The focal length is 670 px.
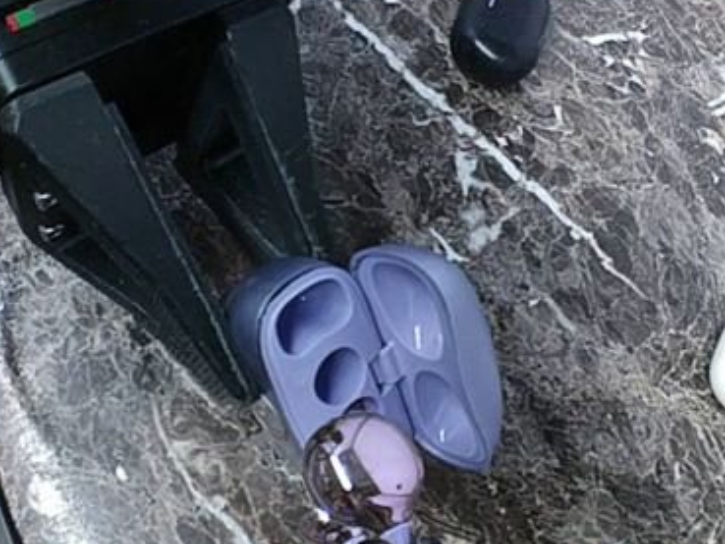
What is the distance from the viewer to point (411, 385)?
0.506 ft

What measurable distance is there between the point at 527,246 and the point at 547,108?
0.069m

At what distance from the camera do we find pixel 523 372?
0.763 feet

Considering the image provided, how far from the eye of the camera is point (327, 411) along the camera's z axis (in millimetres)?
142

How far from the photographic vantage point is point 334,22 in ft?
0.929

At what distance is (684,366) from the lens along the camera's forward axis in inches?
9.47

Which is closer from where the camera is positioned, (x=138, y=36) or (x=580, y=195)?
(x=138, y=36)

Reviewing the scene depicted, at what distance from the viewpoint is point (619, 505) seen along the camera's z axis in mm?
217

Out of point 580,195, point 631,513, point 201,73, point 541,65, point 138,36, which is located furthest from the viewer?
point 541,65

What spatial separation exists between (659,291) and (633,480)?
7.7 cm

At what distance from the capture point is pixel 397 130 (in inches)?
10.42

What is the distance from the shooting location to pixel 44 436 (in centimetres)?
20.3

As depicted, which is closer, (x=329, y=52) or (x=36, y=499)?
(x=36, y=499)

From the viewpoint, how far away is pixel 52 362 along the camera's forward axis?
0.699 ft

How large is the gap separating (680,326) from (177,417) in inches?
7.52

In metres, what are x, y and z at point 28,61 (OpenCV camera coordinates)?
(-0.067, -0.040, 0.118)

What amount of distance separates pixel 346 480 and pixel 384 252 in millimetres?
57

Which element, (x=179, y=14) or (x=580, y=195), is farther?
(x=580, y=195)

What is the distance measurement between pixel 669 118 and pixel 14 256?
286mm

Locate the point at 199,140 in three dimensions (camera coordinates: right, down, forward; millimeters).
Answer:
(-43, -34, 173)

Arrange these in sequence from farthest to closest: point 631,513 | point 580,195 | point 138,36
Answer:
1. point 580,195
2. point 631,513
3. point 138,36

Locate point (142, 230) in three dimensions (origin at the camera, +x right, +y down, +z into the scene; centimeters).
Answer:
(-4.4, -0.8, 13.0)
